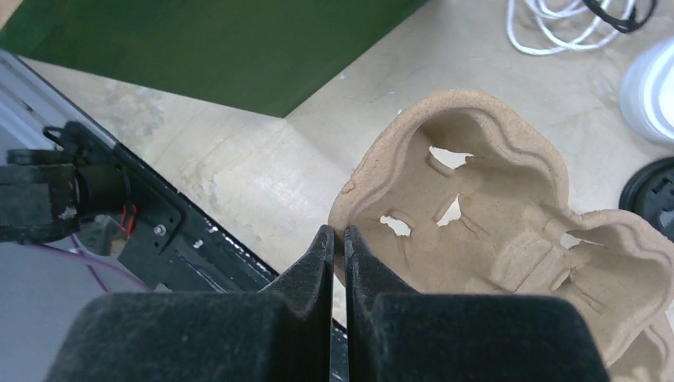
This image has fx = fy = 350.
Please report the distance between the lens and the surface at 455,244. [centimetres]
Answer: 17.9 cm
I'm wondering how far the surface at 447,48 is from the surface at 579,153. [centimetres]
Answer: 16.1 cm
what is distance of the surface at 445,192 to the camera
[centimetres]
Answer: 17.8 cm
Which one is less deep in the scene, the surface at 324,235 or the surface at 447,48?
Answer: the surface at 324,235
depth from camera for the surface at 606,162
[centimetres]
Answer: 32.1 cm
